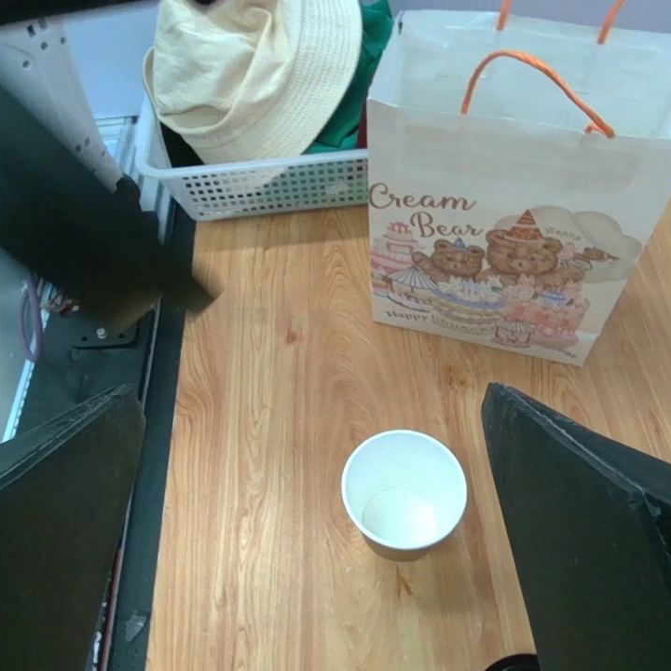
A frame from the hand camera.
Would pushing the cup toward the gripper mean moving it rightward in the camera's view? No.
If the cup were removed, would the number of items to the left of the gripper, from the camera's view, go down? No.
